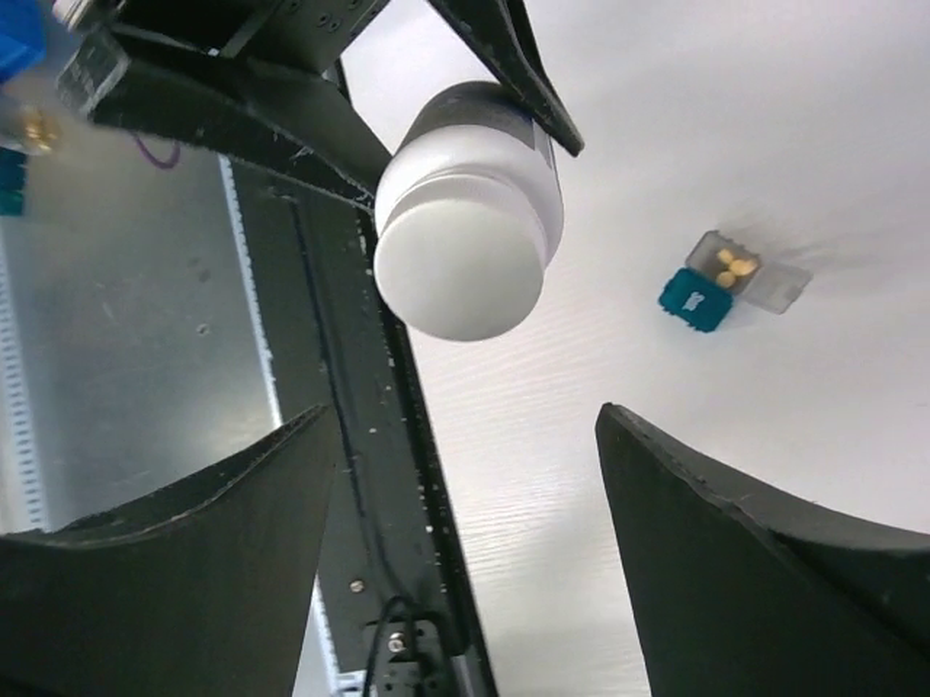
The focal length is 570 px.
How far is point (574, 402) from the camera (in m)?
0.406
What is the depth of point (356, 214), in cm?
47.0
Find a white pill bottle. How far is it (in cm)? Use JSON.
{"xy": [470, 214], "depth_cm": 12.1}
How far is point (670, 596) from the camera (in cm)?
9.9
